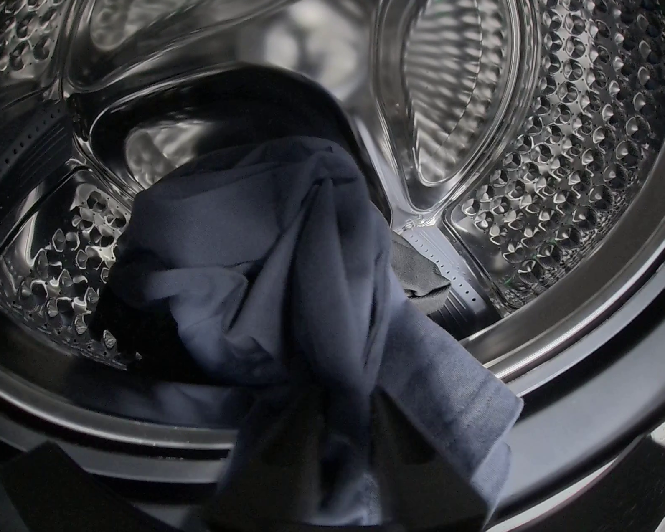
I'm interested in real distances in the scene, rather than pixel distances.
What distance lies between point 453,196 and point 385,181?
116 millimetres

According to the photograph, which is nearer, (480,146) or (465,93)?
(465,93)

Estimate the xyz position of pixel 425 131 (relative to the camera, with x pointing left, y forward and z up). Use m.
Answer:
(-0.104, 0.210, 0.154)

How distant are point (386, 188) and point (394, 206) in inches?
1.31

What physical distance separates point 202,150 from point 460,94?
281 mm

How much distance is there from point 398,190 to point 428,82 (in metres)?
0.128

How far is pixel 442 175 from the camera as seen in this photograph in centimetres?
26.2

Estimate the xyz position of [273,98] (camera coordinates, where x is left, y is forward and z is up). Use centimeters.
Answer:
(4.9, 14.9, 13.8)

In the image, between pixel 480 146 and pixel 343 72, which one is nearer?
pixel 343 72

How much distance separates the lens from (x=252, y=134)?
6.63 inches

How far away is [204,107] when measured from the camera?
0.145 meters

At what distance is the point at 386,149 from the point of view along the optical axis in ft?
0.681

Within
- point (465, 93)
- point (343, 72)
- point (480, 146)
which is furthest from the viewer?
point (480, 146)

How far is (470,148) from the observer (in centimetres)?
23.3

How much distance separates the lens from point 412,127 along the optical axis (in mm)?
195

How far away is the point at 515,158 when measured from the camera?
19.5cm

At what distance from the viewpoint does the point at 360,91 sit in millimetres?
156

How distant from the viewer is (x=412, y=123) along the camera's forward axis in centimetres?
19.1

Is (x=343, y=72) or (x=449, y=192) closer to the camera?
(x=343, y=72)

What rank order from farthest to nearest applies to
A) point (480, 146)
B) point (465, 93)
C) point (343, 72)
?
point (480, 146), point (465, 93), point (343, 72)

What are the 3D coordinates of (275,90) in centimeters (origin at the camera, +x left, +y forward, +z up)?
(4.6, 14.0, 13.9)

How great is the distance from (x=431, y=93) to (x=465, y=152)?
0.100m

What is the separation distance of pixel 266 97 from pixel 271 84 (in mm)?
17
